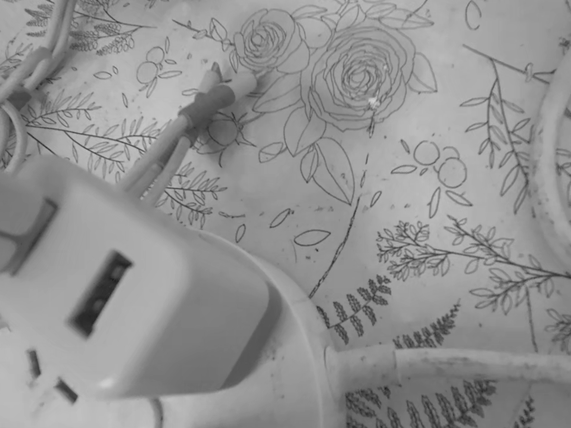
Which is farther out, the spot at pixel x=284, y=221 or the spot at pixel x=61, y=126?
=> Seen from the camera, of the spot at pixel x=284, y=221 and the spot at pixel x=61, y=126 the further one is the spot at pixel x=61, y=126.
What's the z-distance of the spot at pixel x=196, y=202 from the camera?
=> The camera is separated from the spot at pixel x=196, y=202 by 15.3 centimetres.
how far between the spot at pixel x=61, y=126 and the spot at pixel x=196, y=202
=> A straight line from the spot at pixel x=61, y=126 to the spot at pixel x=196, y=202 would be 7.7 centimetres long.
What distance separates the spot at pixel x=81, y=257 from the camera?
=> Along the camera's viewing axis, the spot at pixel x=81, y=257 is 7.1 centimetres out.
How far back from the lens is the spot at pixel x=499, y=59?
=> The estimated depth of the spot at pixel x=499, y=59 from the camera is 13.2 centimetres.
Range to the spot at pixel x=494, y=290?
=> The depth of the spot at pixel x=494, y=290 is 11.2 centimetres.
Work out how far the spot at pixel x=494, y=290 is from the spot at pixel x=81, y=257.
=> In the real scene, the spot at pixel x=494, y=290 and the spot at pixel x=81, y=257 are separated by 10.5 centimetres, point to point.
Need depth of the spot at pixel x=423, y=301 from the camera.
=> The camera sees the spot at pixel x=423, y=301 at a depth of 11.8 centimetres.
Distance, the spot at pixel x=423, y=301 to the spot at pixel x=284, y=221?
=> The segment joining the spot at pixel x=423, y=301 and the spot at pixel x=284, y=221 has a length of 5.2 centimetres.
